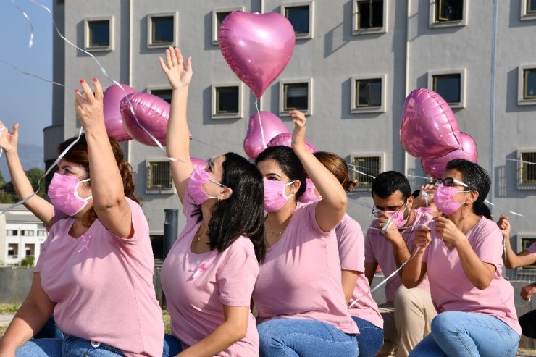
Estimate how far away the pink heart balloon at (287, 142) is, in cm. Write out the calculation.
Edges: (267, 143), (316, 150)
Physical size ≈ 34.9 cm
Size in pixels = √((316 - 267)² + (150 - 143)²) = 49 px
Focal length ≈ 890 px
Distance = focal length · physical size / size in pixels = 890 · 34.9 / 49 = 633.9 cm
